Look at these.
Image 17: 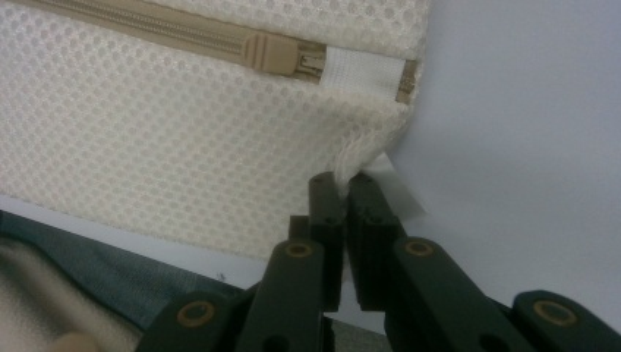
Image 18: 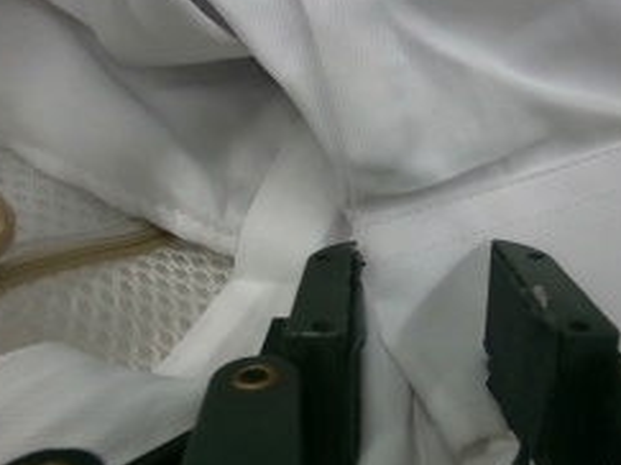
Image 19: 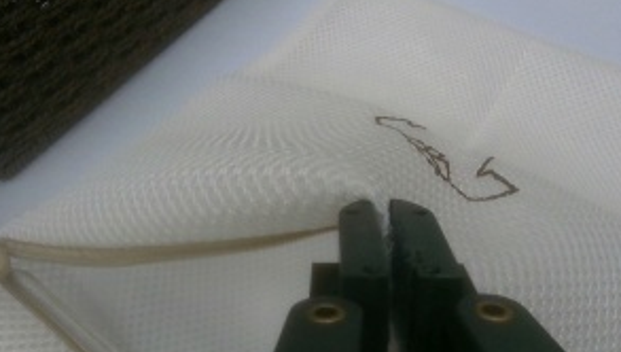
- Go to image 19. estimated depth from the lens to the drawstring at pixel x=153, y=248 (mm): 169
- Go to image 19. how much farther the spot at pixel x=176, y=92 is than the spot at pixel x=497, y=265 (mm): 143
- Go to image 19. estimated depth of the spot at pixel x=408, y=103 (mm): 276
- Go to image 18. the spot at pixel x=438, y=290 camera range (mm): 105
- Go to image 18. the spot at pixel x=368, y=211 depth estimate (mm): 111
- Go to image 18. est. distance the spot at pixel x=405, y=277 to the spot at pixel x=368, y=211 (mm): 15
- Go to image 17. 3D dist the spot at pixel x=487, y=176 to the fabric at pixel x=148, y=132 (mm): 132
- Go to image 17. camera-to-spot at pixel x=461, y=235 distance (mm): 121
